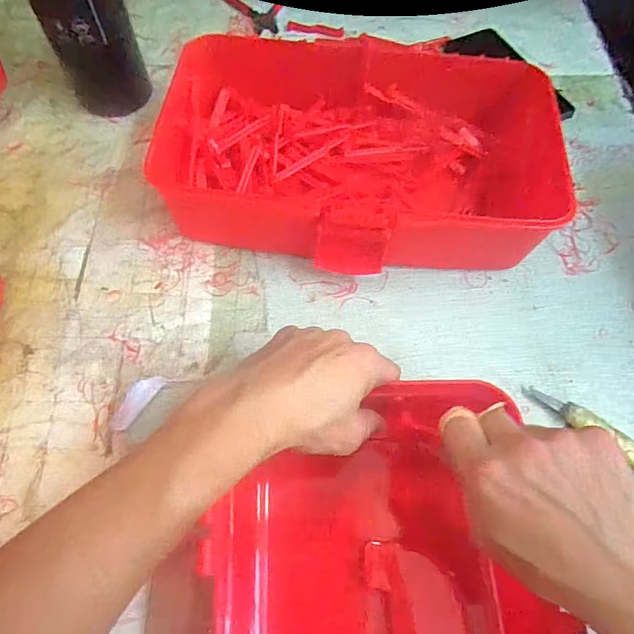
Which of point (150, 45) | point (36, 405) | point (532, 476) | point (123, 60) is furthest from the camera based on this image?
point (150, 45)

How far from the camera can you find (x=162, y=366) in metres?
0.38

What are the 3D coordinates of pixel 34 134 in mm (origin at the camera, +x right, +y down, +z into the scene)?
(-304, -196, 488)

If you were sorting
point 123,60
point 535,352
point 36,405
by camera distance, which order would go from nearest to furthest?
point 36,405 < point 535,352 < point 123,60

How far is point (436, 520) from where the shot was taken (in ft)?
1.11

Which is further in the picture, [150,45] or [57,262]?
[150,45]

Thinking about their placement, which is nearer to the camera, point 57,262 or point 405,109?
point 57,262

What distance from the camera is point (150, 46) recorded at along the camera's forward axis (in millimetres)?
558

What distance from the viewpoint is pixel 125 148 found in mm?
481

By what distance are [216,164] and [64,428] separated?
0.26 m

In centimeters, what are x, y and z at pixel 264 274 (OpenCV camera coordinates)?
(-4.9, -4.0, 42.6)

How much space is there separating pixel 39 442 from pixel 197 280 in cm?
18.2

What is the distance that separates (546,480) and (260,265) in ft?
0.97

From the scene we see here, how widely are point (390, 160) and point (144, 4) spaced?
1.300ft

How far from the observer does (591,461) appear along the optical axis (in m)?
0.23

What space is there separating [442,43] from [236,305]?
0.44 meters

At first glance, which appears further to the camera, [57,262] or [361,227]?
[57,262]

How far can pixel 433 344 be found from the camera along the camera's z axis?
0.41 metres

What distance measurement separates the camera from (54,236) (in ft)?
1.43

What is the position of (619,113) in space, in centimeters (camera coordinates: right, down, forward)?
(36.2, -24.3, 54.2)

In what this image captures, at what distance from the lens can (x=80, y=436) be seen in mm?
357

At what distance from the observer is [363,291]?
16.61 inches

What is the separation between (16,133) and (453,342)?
504 millimetres
